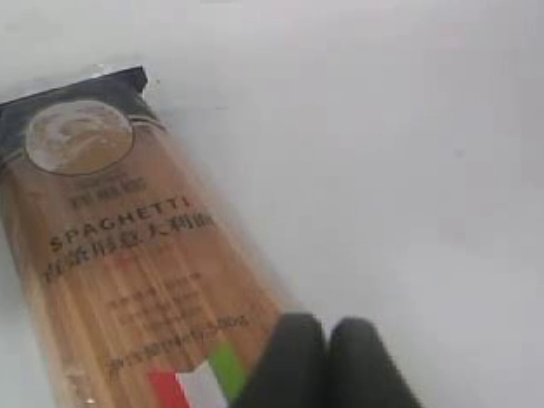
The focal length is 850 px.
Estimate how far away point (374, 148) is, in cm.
44.9
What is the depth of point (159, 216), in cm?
36.6
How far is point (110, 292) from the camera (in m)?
0.33
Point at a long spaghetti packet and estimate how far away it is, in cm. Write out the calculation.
Pixel: (155, 315)
Edge pixels: (35, 323), (244, 254)
Size in pixels = sqrt((244 - 35)^2 + (323 - 254)^2) = 220 px
Actual size: about 8.6 cm
Depth = focal length * actual size / size in pixels = 850 * 8.6 / 220 = 33.2 cm
